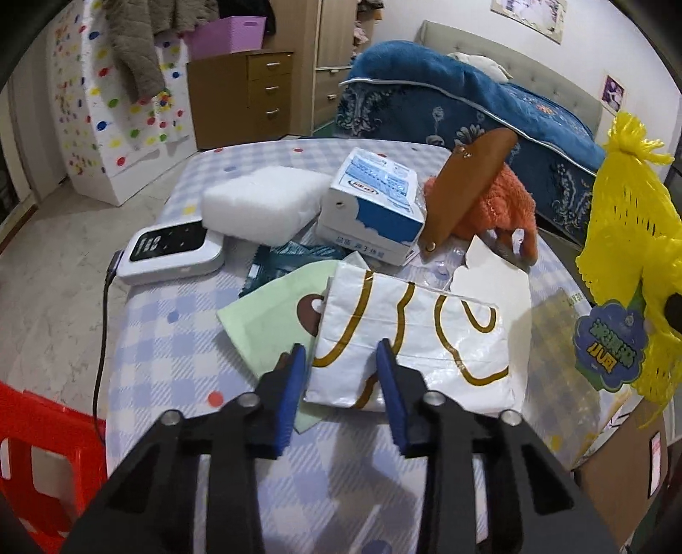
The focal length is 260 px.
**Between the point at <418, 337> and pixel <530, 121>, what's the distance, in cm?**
Approximately 57 cm

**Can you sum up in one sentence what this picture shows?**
A black two-fingered gripper reaches over a table with a checked cloth, cluttered with items such as a blue and white box, a white device with a cable and a white item with gold stripes, in a room with a bed and wooden drawers behind.

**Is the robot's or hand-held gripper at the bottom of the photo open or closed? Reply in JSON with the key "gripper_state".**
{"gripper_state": "open"}

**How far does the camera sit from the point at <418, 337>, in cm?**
Approximately 13 cm

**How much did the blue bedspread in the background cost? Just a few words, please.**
Can't tell from the photo.

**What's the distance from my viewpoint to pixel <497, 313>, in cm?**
Approximately 15 cm

